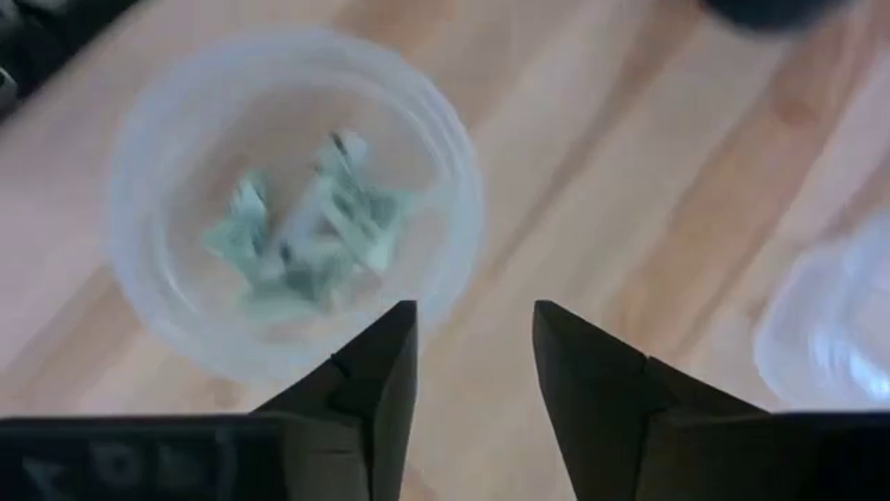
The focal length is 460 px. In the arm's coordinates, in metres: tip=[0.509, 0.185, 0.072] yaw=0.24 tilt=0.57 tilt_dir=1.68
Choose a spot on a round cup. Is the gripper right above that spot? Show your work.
Round cup: pixel (292, 195)
Spot straight below the gripper: (450, 333)
Gap right in the picture ≈ -0.063 m
Gap up in the picture ≈ 0.053 m
Picture right, in the arm's axes = (cos(yaw), sin(yaw)) = (cos(0.24), sin(0.24)) = (0.971, 0.238)
Picture up, in the arm's axes = (-sin(yaw), cos(yaw)) = (-0.238, 0.971)
Move = gap right * picture right + gap up * picture up = -0.063 * (0.971, 0.238) + 0.053 * (-0.238, 0.971) = (-0.074, 0.036) m
New position = tip + move = (0.509, 0.185) + (-0.074, 0.036) = (0.435, 0.221) m
Distance to move = sqrt((-0.074)^2 + 0.036^2) = 0.082 m
Lined up (within 0.02 m)? 0.082 >= 0.02, so no
